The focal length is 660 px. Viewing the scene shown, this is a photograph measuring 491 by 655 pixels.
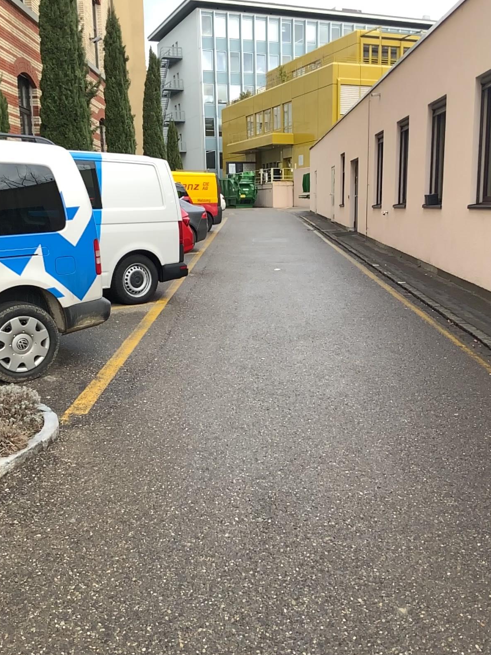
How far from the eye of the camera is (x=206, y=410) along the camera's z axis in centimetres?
444

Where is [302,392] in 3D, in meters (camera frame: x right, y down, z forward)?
(0.41, 0.47, 4.79)

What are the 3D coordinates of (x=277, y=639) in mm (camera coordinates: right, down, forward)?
(110, 1073, 2260)

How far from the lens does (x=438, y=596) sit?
2500 millimetres

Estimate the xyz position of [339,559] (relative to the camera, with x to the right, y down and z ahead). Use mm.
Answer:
(393, 970, 2747)

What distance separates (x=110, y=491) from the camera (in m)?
3.33

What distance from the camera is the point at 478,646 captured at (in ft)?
7.34

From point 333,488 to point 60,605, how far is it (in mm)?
1489

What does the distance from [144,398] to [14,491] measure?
1.46m

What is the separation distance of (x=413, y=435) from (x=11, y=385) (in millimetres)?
2647

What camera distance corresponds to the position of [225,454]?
380 cm

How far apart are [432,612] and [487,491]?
3.61ft

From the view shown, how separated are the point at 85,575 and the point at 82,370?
254 cm

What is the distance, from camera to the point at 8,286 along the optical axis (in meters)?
4.95

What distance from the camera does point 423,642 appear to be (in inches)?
88.5

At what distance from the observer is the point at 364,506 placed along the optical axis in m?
3.19

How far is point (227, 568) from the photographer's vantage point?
2675 millimetres
